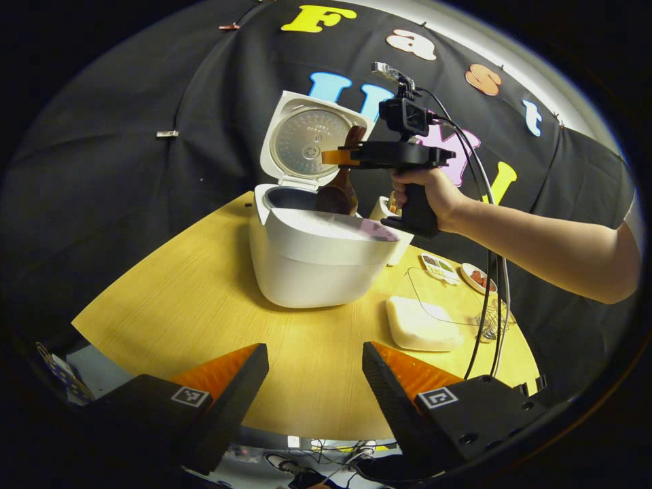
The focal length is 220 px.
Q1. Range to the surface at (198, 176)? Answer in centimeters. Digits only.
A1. 72.7

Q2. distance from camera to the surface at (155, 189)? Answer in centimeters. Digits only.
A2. 64.1

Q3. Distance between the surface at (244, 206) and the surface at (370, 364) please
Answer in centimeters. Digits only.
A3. 67.3

